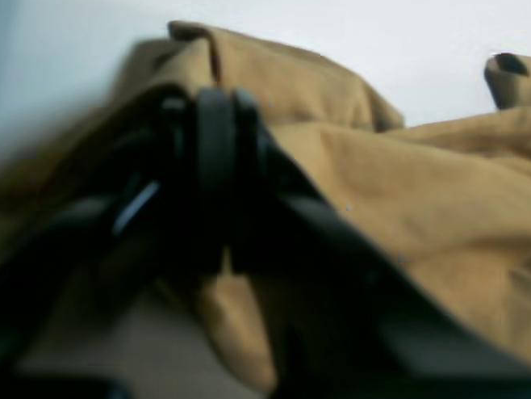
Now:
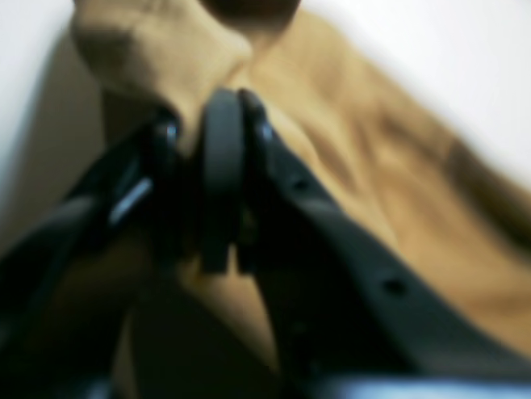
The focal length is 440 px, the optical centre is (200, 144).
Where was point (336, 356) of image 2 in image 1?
on the gripper
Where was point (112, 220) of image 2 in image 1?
on the gripper
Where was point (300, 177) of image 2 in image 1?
on the gripper
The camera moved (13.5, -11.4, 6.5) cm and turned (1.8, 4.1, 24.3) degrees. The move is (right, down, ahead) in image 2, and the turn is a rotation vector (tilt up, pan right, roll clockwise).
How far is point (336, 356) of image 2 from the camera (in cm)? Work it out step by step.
In image 1: it moves with the camera, so can't triangulate
Depth by eye ≈ 6.4 cm
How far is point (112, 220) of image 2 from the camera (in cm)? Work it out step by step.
In image 1: it moves with the camera, so can't triangulate
Depth by eye ≈ 8.0 cm
